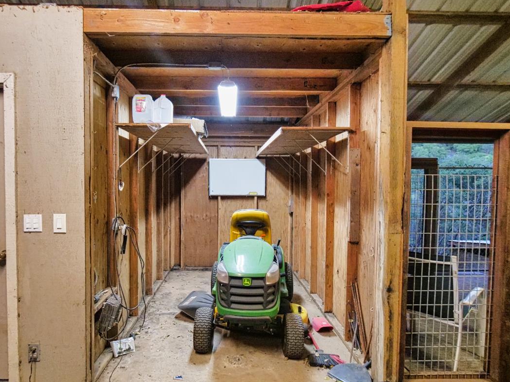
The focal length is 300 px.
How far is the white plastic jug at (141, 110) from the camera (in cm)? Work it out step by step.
Opposite edges: (142, 94), (142, 123)
Real span ≈ 25.8 cm
Span in pixels = 123 - 94 = 29 px
Depth = focal length × real span / span in pixels = 300 × 25.8 / 29 = 266.9 cm
